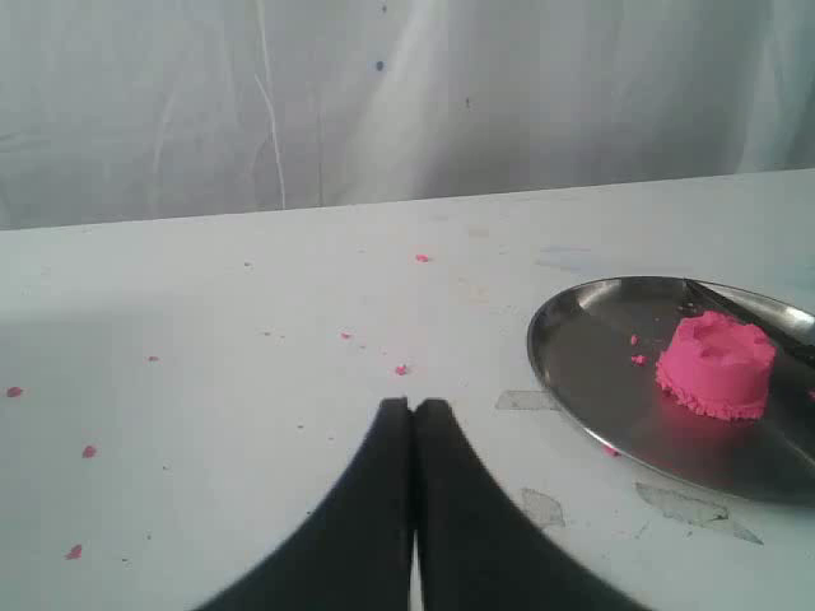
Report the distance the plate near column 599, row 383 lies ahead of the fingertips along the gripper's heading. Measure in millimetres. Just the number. 264
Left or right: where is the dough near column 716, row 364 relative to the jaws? right
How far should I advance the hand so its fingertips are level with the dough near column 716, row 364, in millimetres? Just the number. 252
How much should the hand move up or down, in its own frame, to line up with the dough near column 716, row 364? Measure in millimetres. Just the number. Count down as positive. 119
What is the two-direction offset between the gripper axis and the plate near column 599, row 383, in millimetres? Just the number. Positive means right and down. [126, 141]
